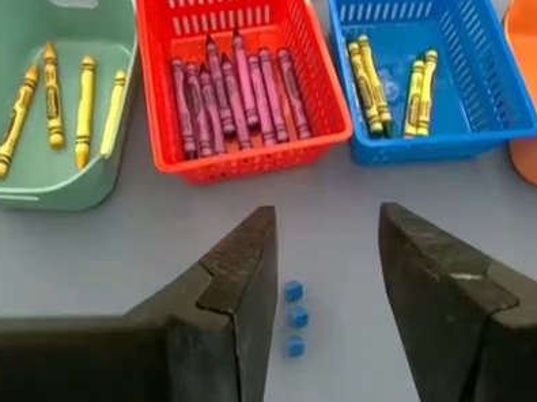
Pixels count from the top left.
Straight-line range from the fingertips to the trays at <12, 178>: 25.7 centimetres.
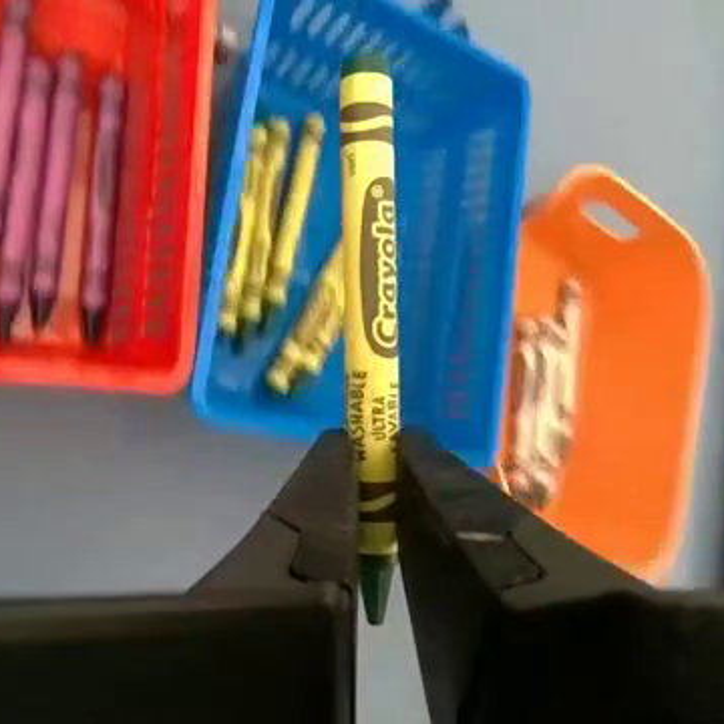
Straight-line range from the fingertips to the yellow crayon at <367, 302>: 3.0 centimetres.
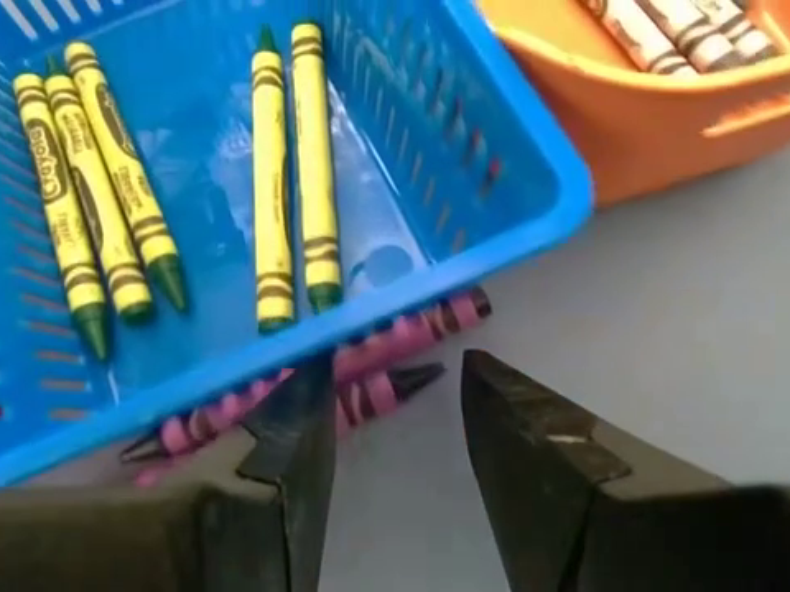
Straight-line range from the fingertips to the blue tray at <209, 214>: 7.0 centimetres.
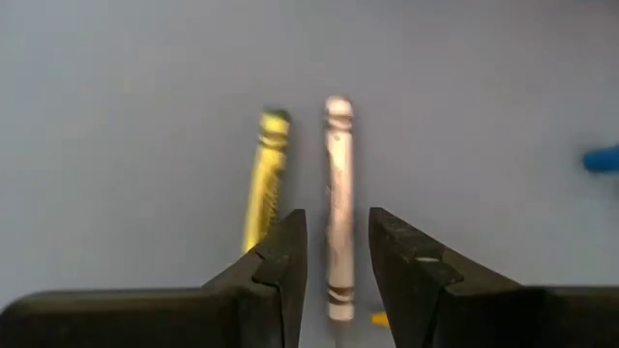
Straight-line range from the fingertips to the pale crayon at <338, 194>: 1.1 centimetres.
